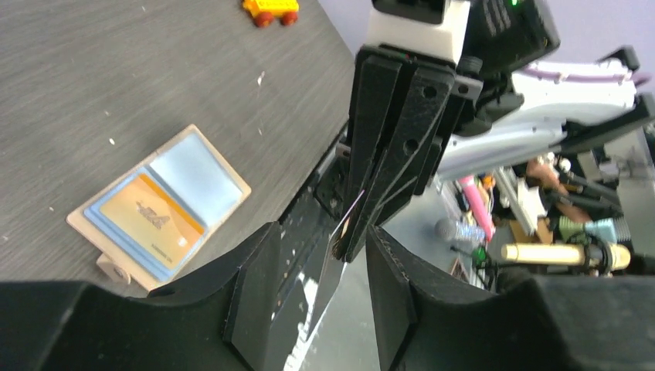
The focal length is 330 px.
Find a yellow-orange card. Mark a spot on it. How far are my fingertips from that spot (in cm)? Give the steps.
Where the fingertips would meet: pixel (320, 227), depth ≈ 14.9 cm
Yellow-orange card: pixel (142, 209), depth ≈ 31.4 cm
Forward = object depth - fingertip depth = 31.4 - 14.9 = 16.5 cm
Right of the fingertips ≈ -17.2 cm
Down from the fingertips ≈ 0.3 cm
Distance = sqrt(forward^2 + right^2 + down^2) = sqrt(16.5^2 + (-17.2)^2 + 0.3^2) = 23.8 cm
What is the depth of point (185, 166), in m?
0.353
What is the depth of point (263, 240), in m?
0.114
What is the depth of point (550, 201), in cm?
131.6
